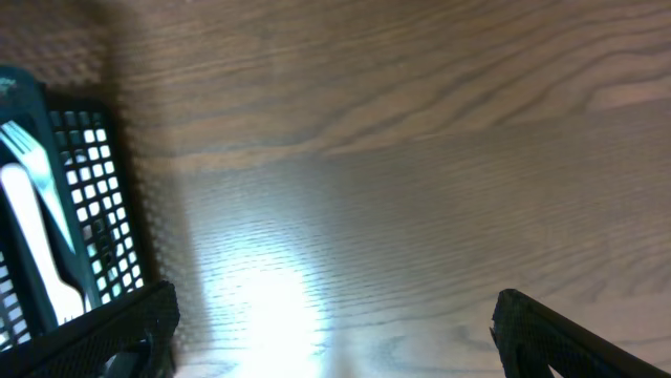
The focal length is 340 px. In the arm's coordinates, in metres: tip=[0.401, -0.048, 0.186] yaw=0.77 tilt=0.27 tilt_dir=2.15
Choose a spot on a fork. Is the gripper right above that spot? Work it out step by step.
Fork: pixel (26, 148)
Spot straight below the gripper: (321, 190)
Gap right in the image ~ -0.233 m
Gap up in the image ~ 0.036 m
Image right, in the arm's axes = (cos(yaw), sin(yaw)) = (cos(0.77), sin(0.77)) = (0.718, 0.696)
Image up, in the arm's axes = (-sin(yaw), cos(yaw)) = (-0.696, 0.718)
Move = gap right * image right + gap up * image up = -0.233 * (0.718, 0.696) + 0.036 * (-0.696, 0.718) = (-0.192, -0.136) m
New position = tip + move = (0.401, -0.048) + (-0.192, -0.136) = (0.209, -0.184) m
Length of the move = sqrt((-0.192)**2 + (-0.136)**2) = 0.235 m
Lined up (within 0.02 m)? 0.235 >= 0.02, so no
